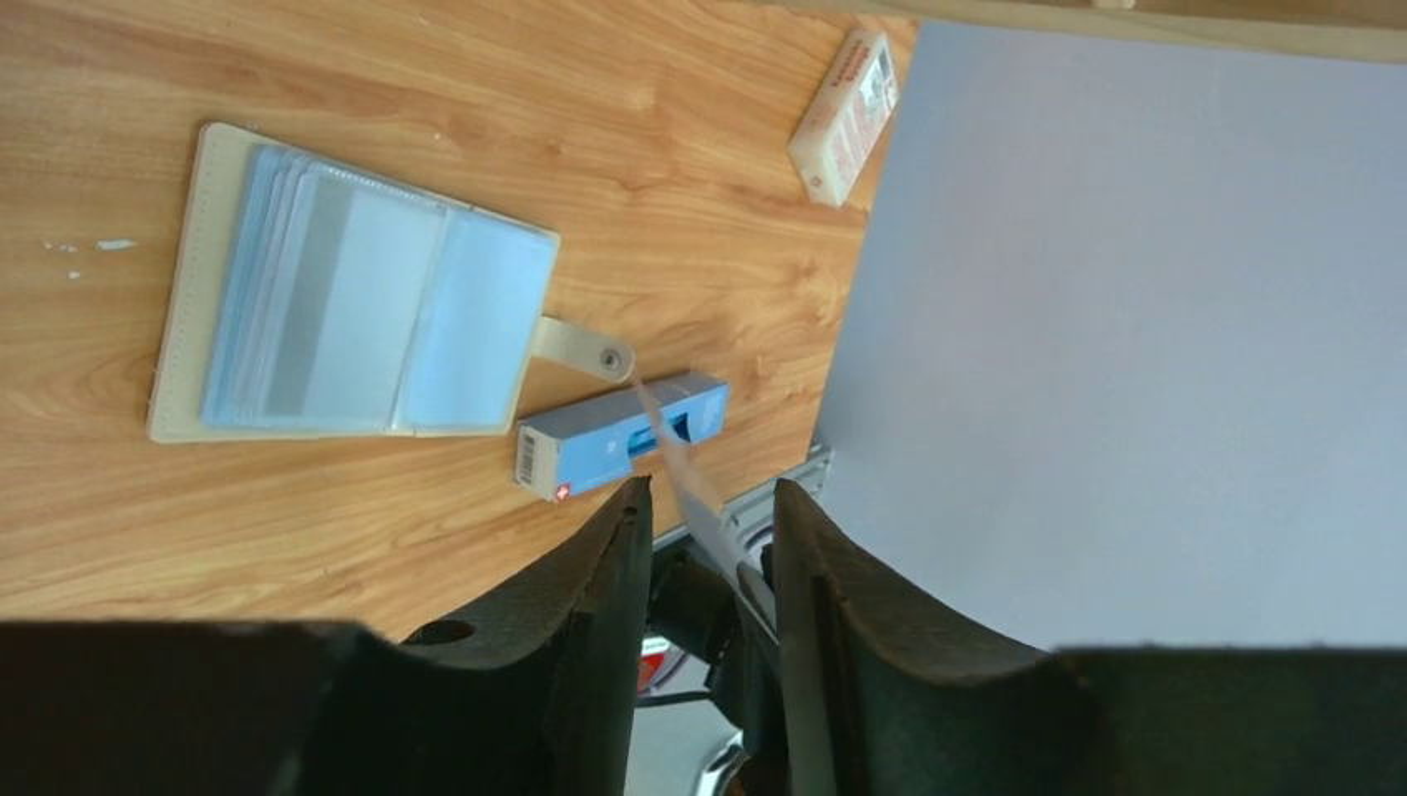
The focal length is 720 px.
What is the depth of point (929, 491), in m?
0.738
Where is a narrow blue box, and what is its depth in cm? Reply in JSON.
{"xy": [623, 435], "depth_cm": 40.4}
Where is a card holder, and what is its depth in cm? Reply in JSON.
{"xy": [332, 291], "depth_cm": 26.1}
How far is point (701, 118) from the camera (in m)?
0.417
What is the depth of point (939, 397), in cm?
71.2
